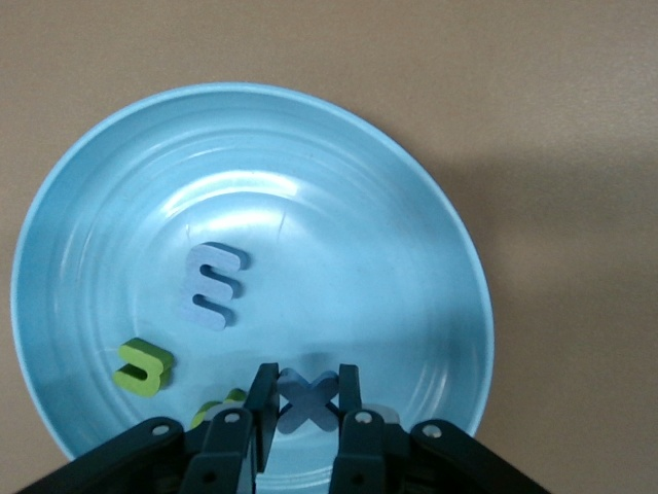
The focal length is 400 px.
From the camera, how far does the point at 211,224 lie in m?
0.175

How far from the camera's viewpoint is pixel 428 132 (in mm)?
161

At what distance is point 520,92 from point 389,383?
131 millimetres

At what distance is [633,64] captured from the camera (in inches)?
5.81

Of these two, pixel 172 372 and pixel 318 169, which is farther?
pixel 172 372

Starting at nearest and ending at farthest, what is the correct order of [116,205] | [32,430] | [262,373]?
[262,373], [116,205], [32,430]

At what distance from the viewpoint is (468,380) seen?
15.2 cm

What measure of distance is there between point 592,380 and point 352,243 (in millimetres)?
119

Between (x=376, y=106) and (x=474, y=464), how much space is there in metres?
0.130

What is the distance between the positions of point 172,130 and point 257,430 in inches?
4.62

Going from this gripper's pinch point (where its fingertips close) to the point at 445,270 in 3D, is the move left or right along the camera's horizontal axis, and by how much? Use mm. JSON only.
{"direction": "right", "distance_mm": 53}

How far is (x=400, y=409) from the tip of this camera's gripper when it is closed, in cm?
4.2

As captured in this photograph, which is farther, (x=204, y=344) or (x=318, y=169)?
(x=204, y=344)

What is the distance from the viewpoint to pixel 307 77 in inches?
6.44

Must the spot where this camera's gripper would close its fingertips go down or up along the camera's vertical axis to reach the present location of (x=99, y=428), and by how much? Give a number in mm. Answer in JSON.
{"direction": "down", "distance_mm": 23}

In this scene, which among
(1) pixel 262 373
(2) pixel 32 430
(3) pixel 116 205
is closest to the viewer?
(1) pixel 262 373

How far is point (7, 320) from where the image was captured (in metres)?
0.203

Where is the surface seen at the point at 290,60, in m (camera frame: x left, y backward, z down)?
(0.017, -0.163, -0.079)

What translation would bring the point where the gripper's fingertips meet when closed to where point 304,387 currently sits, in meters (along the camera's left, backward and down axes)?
(0.000, 0.019, -0.013)

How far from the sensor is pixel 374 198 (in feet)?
0.521

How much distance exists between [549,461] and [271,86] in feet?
0.648

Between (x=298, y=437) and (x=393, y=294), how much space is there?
8.4cm

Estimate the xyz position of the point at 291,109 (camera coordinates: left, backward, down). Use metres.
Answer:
(0.015, -0.144, -0.051)

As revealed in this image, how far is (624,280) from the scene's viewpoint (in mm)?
161

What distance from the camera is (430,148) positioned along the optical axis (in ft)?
0.531

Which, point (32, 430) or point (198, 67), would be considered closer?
point (198, 67)

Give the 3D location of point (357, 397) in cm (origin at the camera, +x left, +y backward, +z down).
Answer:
(-0.8, -13.4, 4.9)
